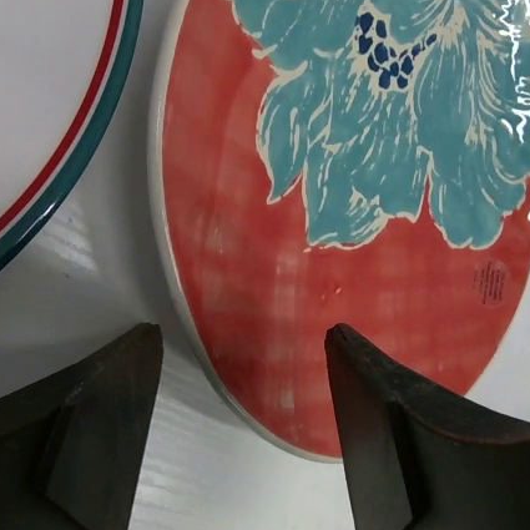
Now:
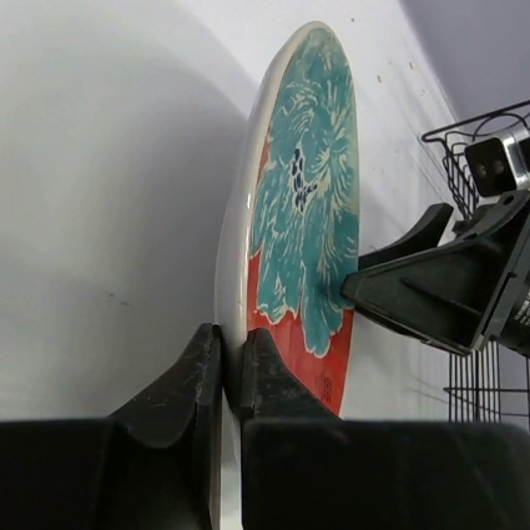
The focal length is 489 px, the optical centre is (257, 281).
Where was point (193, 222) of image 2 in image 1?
hidden
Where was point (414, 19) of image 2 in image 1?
out of view
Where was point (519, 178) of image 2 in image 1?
out of view
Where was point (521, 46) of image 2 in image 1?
out of view
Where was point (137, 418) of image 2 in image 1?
on the gripper
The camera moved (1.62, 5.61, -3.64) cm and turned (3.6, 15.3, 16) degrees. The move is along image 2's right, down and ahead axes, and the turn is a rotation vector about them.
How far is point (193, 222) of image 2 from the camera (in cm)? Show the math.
Same point in image 1: hidden, so can't triangulate
Depth by eye ≈ 23.8 cm
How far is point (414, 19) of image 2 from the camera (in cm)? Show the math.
Same point in image 1: out of view, so can't triangulate
Depth by eye ≈ 59.6 cm
